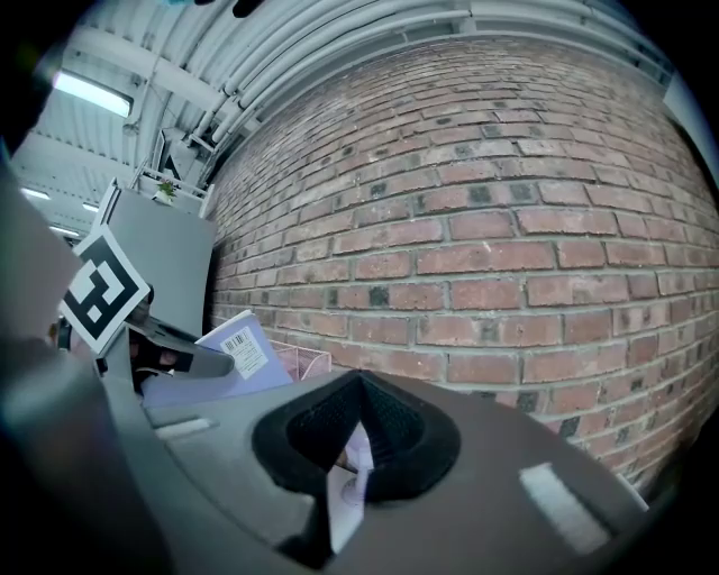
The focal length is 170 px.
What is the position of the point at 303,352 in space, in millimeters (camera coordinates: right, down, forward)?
(-128, 148, 372)

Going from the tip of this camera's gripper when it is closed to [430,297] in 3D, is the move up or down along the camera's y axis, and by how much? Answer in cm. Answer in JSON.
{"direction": "up", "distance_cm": 3.9}

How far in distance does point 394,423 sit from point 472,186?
36.4cm

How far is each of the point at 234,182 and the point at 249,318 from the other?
1.23m

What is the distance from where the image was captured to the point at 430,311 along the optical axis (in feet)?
0.87

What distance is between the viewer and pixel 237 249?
0.63 m

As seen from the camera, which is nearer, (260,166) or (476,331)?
(476,331)

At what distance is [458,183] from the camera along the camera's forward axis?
0.861 feet

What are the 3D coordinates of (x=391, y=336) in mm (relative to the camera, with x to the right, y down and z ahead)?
(57, 84, 289)

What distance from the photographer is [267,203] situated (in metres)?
0.56

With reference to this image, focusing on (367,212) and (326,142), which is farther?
(326,142)

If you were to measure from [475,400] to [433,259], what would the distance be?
0.24 metres

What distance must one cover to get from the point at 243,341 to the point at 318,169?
510 mm

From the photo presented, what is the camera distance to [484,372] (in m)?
0.21

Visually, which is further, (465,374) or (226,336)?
(465,374)

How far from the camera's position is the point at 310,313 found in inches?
14.99

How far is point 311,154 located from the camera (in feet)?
1.60

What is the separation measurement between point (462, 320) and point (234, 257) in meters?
0.83

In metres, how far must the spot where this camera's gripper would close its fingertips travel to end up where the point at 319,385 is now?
0.03

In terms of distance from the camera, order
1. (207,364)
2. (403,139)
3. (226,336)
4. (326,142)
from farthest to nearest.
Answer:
(326,142) → (403,139) → (226,336) → (207,364)

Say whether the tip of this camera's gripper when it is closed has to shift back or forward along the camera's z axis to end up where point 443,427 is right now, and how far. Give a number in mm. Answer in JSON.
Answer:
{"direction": "back", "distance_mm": 59}

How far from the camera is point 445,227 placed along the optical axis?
10.56 inches

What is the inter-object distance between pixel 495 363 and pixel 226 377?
0.36 meters

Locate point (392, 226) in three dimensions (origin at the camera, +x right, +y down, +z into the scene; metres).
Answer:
(0.065, -0.120, 0.314)

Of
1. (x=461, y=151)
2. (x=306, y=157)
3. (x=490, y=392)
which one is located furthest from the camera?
(x=306, y=157)

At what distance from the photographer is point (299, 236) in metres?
0.44

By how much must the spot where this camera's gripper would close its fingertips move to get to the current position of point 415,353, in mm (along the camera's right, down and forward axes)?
(101, 55, 159)
